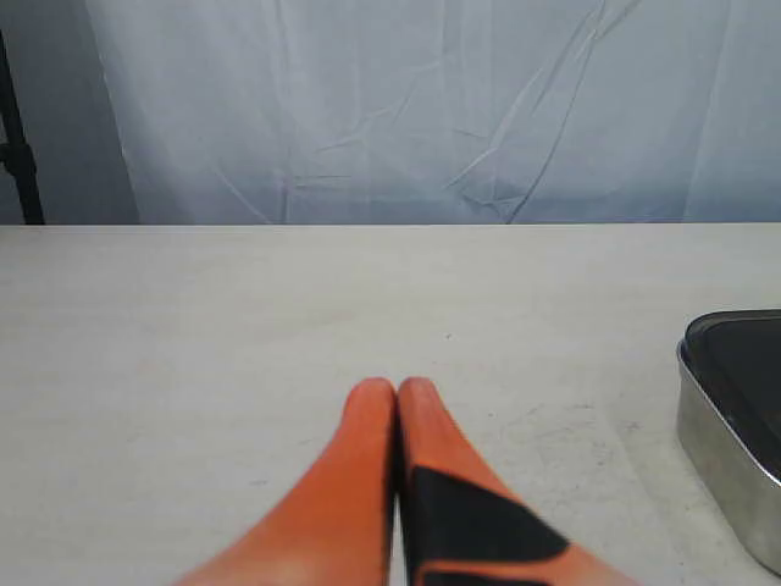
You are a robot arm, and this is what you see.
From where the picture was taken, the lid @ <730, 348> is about 352 millimeters away.
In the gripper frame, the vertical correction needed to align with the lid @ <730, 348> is 97 millimeters down.
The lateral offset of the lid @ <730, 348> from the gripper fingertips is 197 millimeters to the right.
